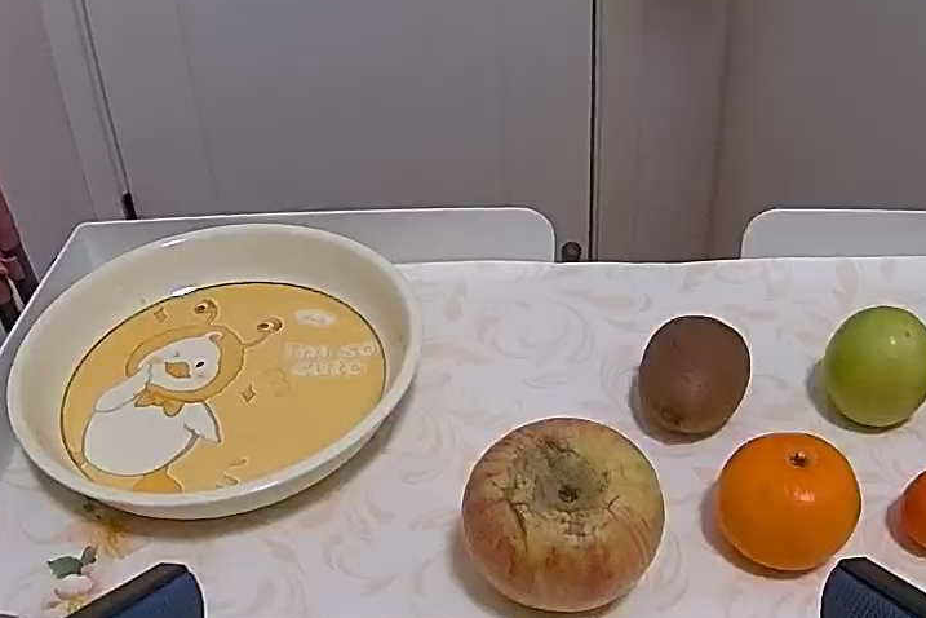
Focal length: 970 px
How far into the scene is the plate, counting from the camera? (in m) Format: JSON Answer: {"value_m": 0.463}
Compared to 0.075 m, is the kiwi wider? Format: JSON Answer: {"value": false}
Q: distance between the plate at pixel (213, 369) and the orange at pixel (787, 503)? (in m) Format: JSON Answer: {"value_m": 0.280}
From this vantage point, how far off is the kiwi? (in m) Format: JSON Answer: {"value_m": 0.421}
